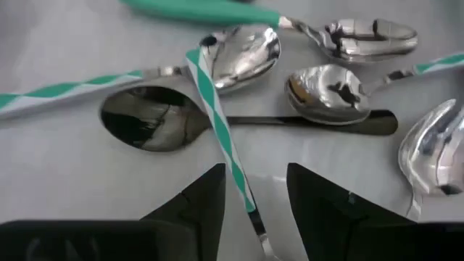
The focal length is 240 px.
gripper aim correction toward the green-and-white striped spoon handle near <54, 94>: 12 cm to the left, then 3 cm up.
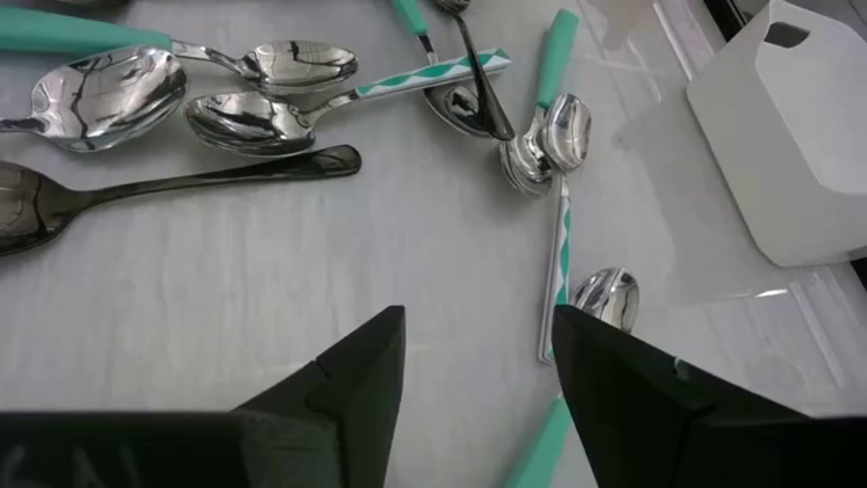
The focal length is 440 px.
gripper aim correction toward the dark-bowled spoon near <41, 205>: 15 cm to the left, then 2 cm up.
